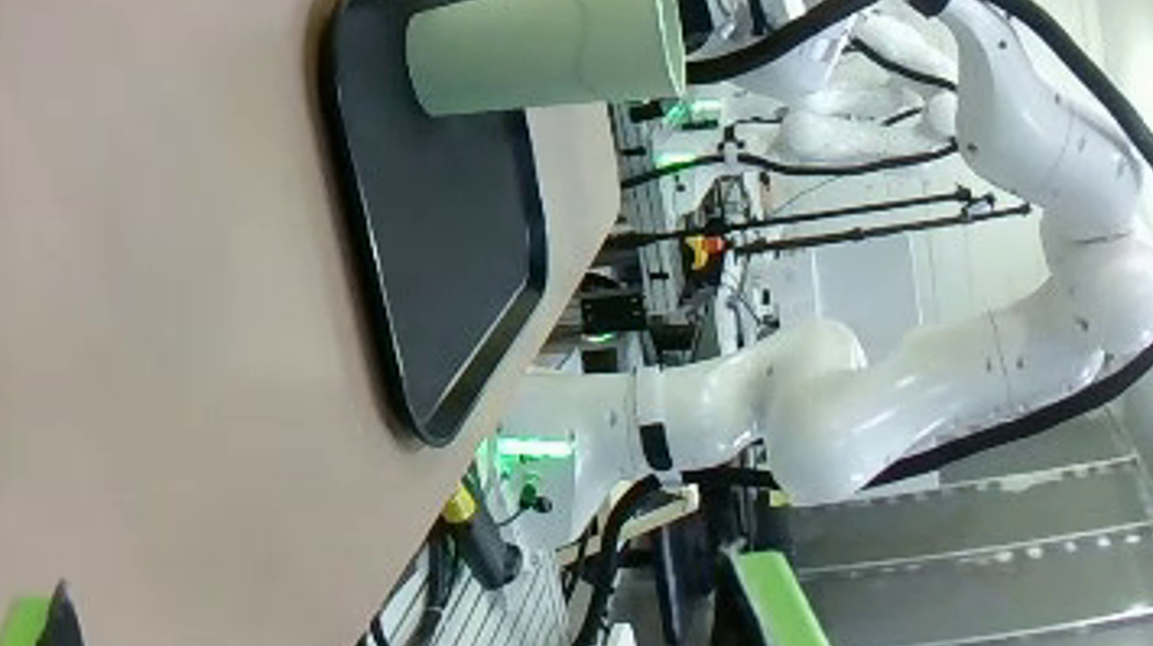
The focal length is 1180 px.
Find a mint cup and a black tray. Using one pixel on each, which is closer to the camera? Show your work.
Mint cup: at (589, 37), depth ~ 65.6 cm
Black tray: at (440, 199), depth ~ 72.9 cm
Comparison: 65.6 < 72.9
Answer: mint cup
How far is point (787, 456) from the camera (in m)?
1.06
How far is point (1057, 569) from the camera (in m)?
4.05
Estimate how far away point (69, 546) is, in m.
0.36
